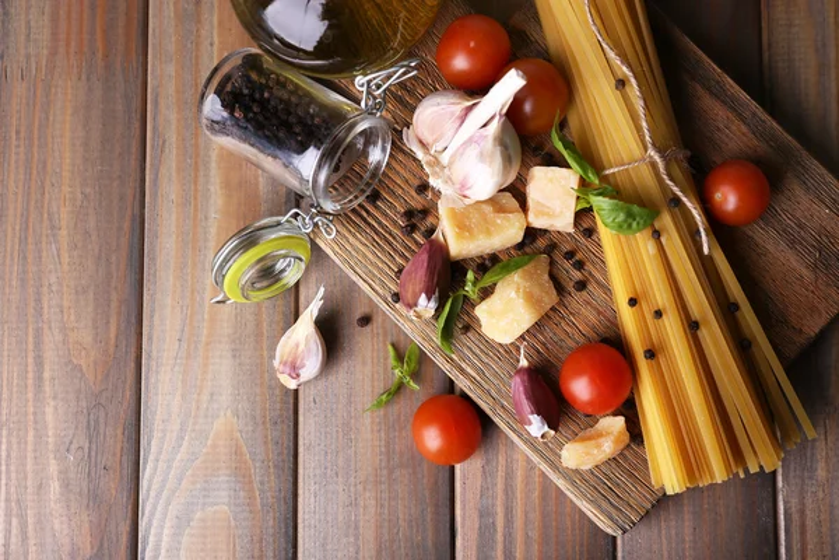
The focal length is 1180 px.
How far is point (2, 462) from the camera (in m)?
0.53
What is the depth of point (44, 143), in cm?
53.4
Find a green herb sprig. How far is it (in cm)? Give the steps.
Location: (601, 193)
Edge pixels: (551, 130), (638, 231)
Apparent size = sqrt((638 - 551)^2 + (231 - 130)^2) = 133 px
Real size ≈ 5.4 cm
Depth = focal length * real size / apparent size = 1180 * 5.4 / 133 = 47.9 cm
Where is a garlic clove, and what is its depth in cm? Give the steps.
Location: (301, 349)
Edge pixels: (290, 388), (322, 286)
Apparent size = sqrt((322 - 290)^2 + (388 - 286)^2) = 107 px
Real size ≈ 4.7 cm
Depth = focal length * real size / apparent size = 1180 * 4.7 / 107 = 51.8 cm
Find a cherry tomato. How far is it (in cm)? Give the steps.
Location: (537, 97)
Edge pixels: (532, 135), (541, 60)
Apparent size = sqrt((541 - 532)^2 + (135 - 60)^2) = 76 px
Real size ≈ 3.1 cm
Depth = focal length * real size / apparent size = 1180 * 3.1 / 76 = 48.1 cm
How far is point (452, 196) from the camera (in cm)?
49.6
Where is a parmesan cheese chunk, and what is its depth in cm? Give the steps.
Location: (483, 226)
Edge pixels: (445, 235), (523, 214)
Apparent size = sqrt((523 - 445)^2 + (235 - 214)^2) = 81 px
Real size ≈ 3.4 cm
Depth = focal length * real size / apparent size = 1180 * 3.4 / 81 = 49.5 cm
